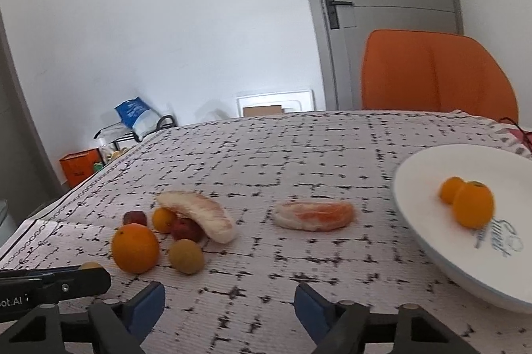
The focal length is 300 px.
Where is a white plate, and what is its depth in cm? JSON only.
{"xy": [472, 256], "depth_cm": 15.5}
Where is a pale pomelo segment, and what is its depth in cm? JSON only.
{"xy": [205, 212], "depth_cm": 24.2}
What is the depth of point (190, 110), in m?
1.881
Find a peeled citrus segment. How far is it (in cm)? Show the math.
Pixel: (300, 215)
Edge pixels: (272, 216), (354, 215)
Size in pixels = √((354 − 272)² + (216 − 215)²) = 82 px
Physical size ≈ 6.7 cm
Depth = focal length × physical size / size in pixels = 300 × 6.7 / 82 = 24.5 cm
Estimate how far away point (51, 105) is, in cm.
220.1
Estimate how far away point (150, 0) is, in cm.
148.4
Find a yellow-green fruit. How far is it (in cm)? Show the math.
Pixel: (186, 258)
Edge pixels: (178, 240), (194, 273)
Size in pixels = √((194 − 178)² + (273 − 240)²) = 37 px
Physical size ≈ 2.7 cm
Depth = focal length × physical size / size in pixels = 300 × 2.7 / 37 = 21.9 cm
